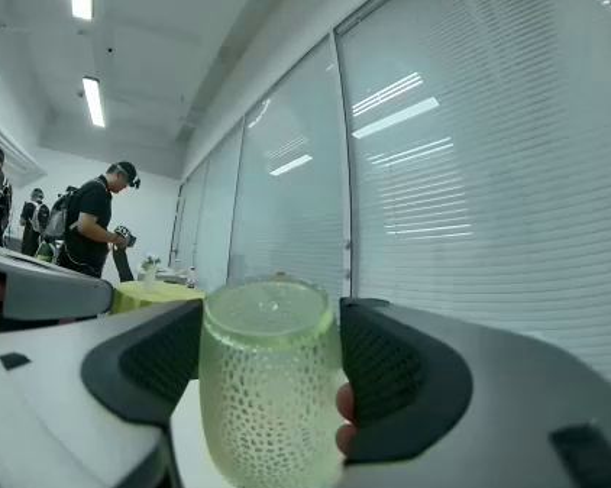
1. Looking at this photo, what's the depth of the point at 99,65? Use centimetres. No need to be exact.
I'd say 144 cm.
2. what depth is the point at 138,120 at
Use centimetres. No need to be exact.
Estimated at 290 cm.
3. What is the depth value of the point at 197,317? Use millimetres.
It's 88 mm away.
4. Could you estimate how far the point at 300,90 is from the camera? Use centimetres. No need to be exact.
Approximately 111 cm.
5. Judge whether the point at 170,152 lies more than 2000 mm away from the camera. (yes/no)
yes
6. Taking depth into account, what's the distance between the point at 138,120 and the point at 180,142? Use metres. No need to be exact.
About 1.01 m, straight-line.
